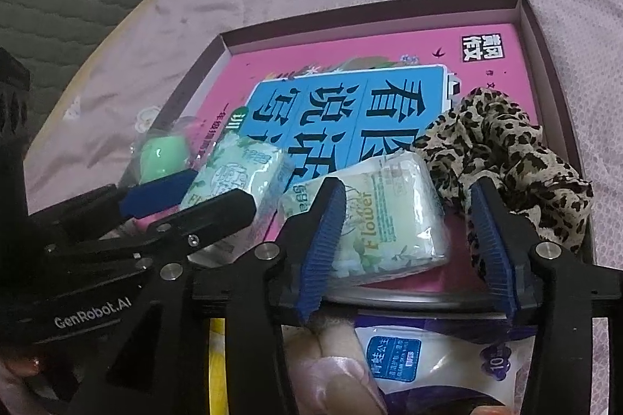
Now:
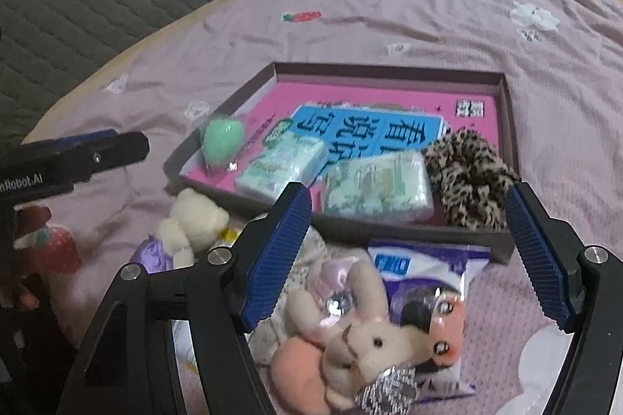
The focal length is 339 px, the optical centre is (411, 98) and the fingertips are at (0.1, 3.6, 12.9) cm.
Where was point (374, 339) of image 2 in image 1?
out of view
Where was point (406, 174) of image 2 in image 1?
[394, 202]
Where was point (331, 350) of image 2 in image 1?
out of view
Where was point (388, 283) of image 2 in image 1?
[390, 398]
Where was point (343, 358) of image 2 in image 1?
out of view
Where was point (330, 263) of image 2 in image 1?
[303, 371]
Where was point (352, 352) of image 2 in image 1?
out of view
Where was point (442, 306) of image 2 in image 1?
out of view
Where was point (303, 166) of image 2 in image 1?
[261, 188]
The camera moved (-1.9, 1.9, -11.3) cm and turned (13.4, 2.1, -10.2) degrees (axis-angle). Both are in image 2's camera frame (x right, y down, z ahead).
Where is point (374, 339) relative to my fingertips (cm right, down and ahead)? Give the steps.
In image 1: out of view, so can't triangulate
Depth ≈ 12.9 cm
Right of the camera ≈ -1.7 cm
Down from the camera ≈ 11.3 cm
Offset = (right, down, depth) - fingertips = (-1.7, 11.3, 12.9) - (0.1, 3.6, 12.9) = (-1.8, 7.7, 0.0) cm
Would closing now pinch that exact spot? no
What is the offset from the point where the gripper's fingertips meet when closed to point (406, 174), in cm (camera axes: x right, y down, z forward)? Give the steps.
In image 1: (394, 202)
Lens distortion: small
With the camera's turn undone = (394, 202) rotated by (-13.4, -2.1, 10.2) degrees = (351, 291)
Parallax in y = 291 - 174 = 117 px
Pixels from centre = 291 - 98 = 193 px
Depth = (focal length * move down - pixels from centre * move ahead) / parallax = (339 * 1.9 - 193 * (-11.3)) / 117 = (644.1 - (-2180.9)) / 117 = 2825 / 117 = 24.1 cm
Right of the camera = (x - centre x) * depth / focal length = (406 - 411) * 24.1 / 339 = -0.4 cm
Down from the camera = (y - centre y) * depth / focal length = (174 - 98) * 24.1 / 339 = 5.4 cm
Offset = (right, down, depth) - fingertips = (-0.4, 5.4, 24.1) - (0.1, 3.6, 12.9) = (-0.5, 1.8, 11.2) cm
Would closing now pinch that exact spot? no
